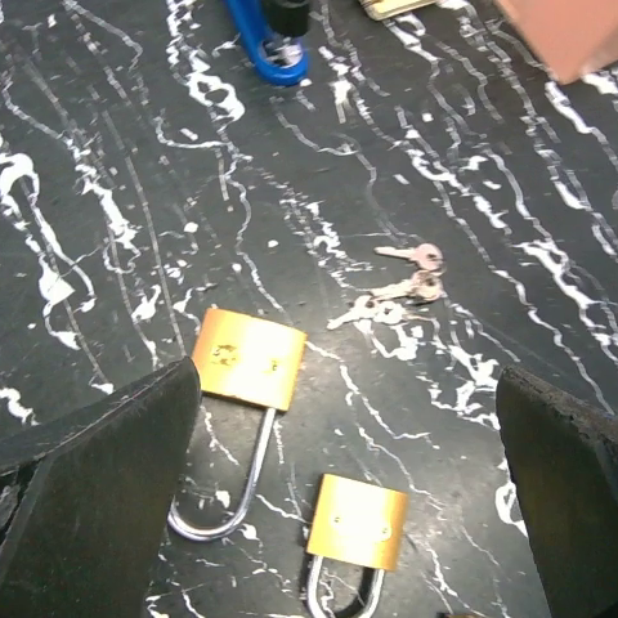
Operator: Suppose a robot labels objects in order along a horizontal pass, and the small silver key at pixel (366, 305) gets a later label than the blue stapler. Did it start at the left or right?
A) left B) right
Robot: A)
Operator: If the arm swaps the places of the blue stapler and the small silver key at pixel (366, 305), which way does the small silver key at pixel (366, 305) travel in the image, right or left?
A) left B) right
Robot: A)
